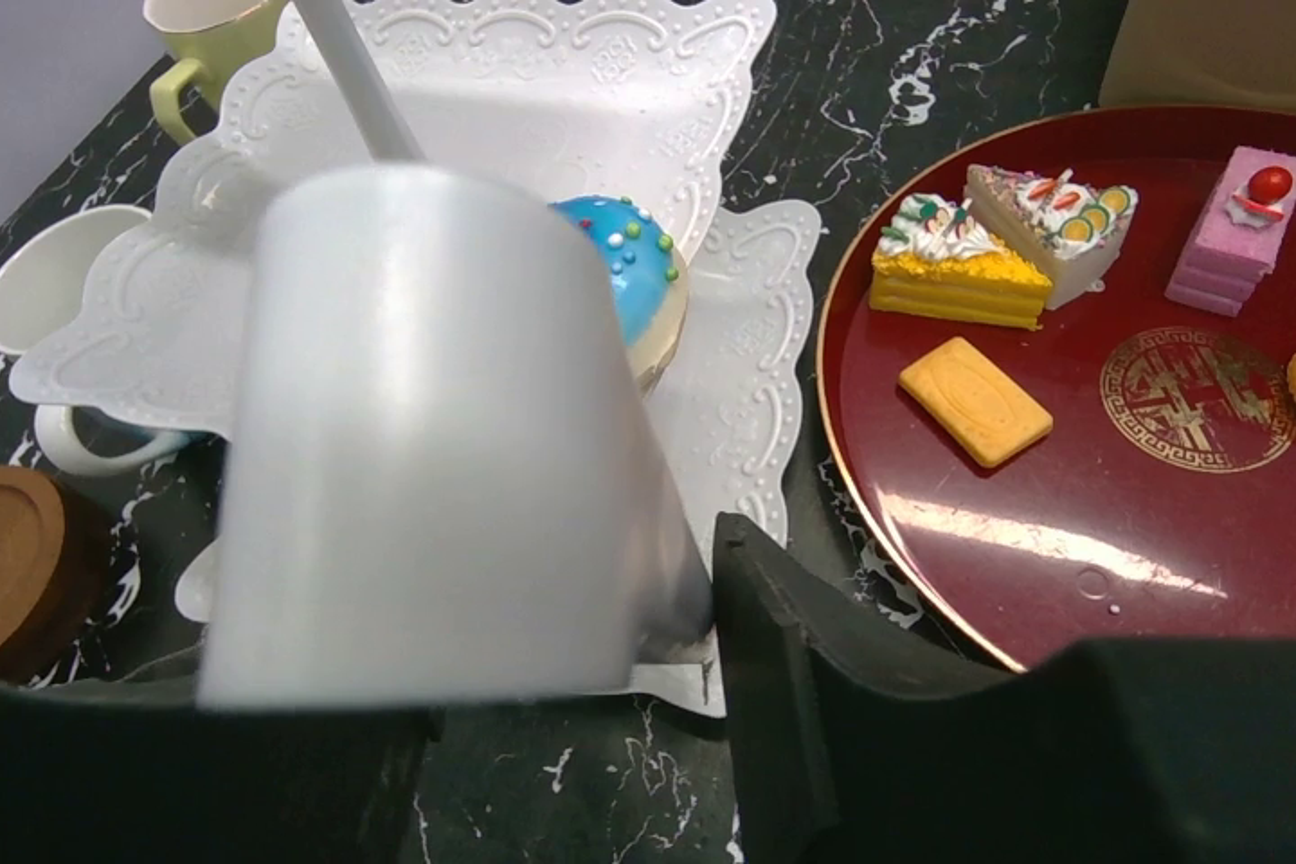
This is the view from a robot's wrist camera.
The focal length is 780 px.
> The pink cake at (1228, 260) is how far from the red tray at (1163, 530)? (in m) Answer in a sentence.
The red tray at (1163, 530) and the pink cake at (1228, 260) sit about 0.114 metres from each other.
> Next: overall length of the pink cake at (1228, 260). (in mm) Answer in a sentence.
Measured end to end, the pink cake at (1228, 260) is approximately 72 millimetres.
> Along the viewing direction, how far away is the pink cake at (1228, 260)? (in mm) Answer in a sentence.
The pink cake at (1228, 260) has a depth from the camera of 308 millimetres.
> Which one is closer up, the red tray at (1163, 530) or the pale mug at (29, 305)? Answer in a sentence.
Out of the red tray at (1163, 530) and the pale mug at (29, 305), closest to the camera is the red tray.
